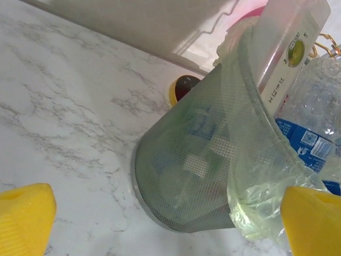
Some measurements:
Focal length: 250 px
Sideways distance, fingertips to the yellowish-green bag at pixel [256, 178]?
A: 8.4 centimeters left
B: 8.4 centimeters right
B
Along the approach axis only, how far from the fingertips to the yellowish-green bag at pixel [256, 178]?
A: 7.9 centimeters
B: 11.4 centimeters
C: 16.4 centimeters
B
